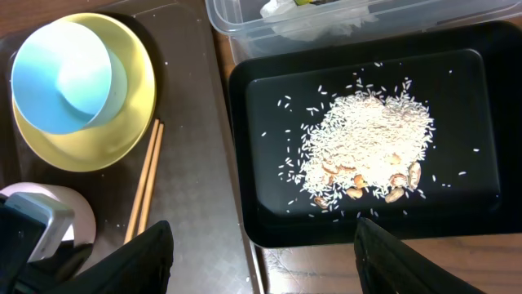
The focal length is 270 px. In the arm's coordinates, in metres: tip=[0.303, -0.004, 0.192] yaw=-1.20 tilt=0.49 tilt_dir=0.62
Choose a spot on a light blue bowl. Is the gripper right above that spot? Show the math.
Light blue bowl: at (68, 74)
Going straight down, the gripper lands at: (283, 186)
Gap right in the image ≈ -0.266 m
Gap up in the image ≈ 0.132 m
Image right, in the arm's axes = (cos(yaw), sin(yaw)) = (cos(-1.20), sin(-1.20)) = (0.362, -0.932)
Image up, in the arm's axes = (-sin(yaw), cos(yaw)) = (0.932, 0.362)
Move = gap right × image right + gap up × image up = -0.266 × (0.362, -0.932) + 0.132 × (0.932, 0.362) = (0.027, 0.296) m
New position = tip + move = (0.303, -0.004) + (0.027, 0.296) = (0.330, 0.292) m
Length of the move = √(0.027² + 0.296²) = 0.297 m
Lined up (within 0.02 m)? 0.297 ≥ 0.02, so no
